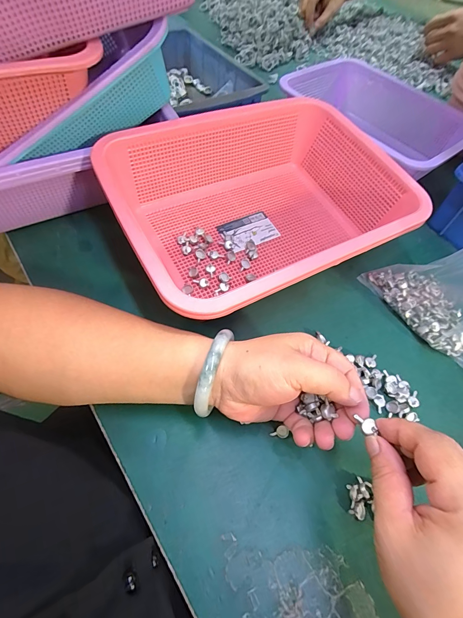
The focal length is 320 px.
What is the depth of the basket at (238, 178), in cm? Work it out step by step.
Endpoints: (138, 261), (384, 151)
True span ≈ 29.7 cm
Span in the image = √((384 - 138)² + (261 - 151)²) = 269 px
Distance from the camera = focal length × true span / span in the image = 320 × 29.7 / 269 = 35.3 cm
